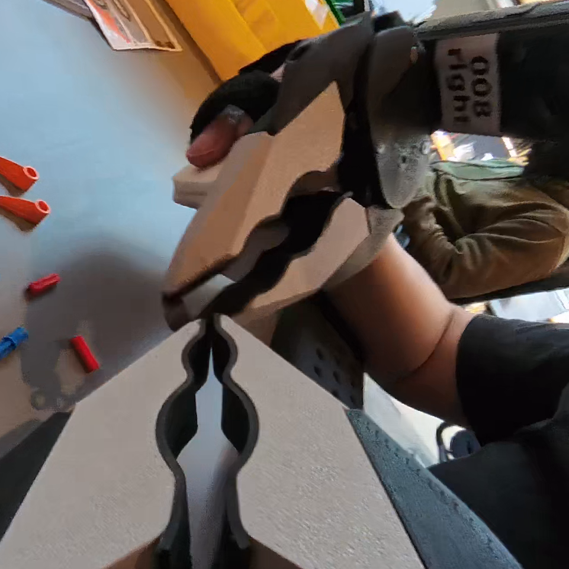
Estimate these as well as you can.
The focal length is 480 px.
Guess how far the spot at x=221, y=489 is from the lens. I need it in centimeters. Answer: The depth is 21.7 cm.
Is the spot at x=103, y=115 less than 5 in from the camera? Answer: No.
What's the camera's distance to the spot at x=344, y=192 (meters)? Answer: The spot at x=344, y=192 sits about 0.233 m away.
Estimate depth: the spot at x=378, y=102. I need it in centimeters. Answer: Estimated at 21.4 cm.
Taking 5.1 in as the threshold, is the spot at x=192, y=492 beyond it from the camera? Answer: Yes.
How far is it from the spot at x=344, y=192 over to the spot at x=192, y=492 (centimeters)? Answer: Around 15.3 cm, point to point.
